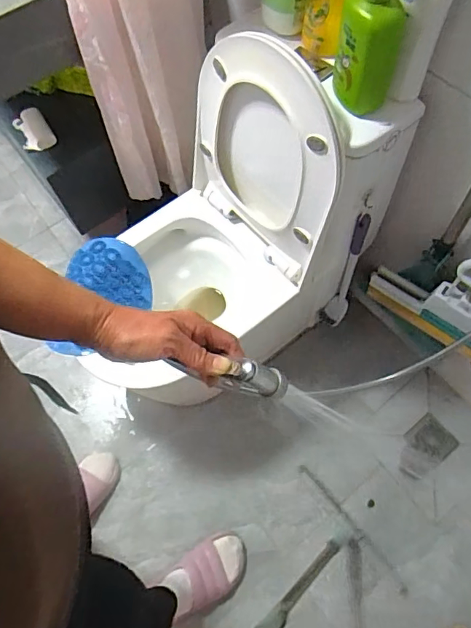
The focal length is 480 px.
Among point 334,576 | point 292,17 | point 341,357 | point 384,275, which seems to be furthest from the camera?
point 341,357

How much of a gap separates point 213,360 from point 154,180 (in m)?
0.894

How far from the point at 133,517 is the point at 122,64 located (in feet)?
3.456

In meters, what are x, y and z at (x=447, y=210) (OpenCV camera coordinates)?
(0.432, -0.214, 0.960)

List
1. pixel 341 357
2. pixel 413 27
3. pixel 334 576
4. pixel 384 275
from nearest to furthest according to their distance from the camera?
pixel 413 27
pixel 384 275
pixel 334 576
pixel 341 357

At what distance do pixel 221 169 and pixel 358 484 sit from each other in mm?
869

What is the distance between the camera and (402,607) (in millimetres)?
1247

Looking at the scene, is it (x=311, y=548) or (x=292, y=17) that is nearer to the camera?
(x=292, y=17)

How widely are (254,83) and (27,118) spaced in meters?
0.697

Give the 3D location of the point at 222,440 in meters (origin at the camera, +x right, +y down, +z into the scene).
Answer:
(-0.036, 0.332, 1.339)

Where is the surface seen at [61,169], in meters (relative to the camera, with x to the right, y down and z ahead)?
(-0.430, -0.359, 1.150)

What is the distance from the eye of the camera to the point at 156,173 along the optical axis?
119.7 cm

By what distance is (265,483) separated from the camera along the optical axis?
1.288 meters

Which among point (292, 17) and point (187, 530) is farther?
point (187, 530)

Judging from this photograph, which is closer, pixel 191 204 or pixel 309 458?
pixel 191 204

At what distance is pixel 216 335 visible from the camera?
0.465 metres

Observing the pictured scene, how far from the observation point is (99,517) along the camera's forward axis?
4.122 feet

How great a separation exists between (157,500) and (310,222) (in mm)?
837

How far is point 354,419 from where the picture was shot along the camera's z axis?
4.461 ft

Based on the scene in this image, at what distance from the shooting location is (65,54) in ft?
2.922

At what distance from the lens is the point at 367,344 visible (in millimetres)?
1507

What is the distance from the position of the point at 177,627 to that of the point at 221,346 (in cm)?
98.4

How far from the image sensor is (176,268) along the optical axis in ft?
3.991
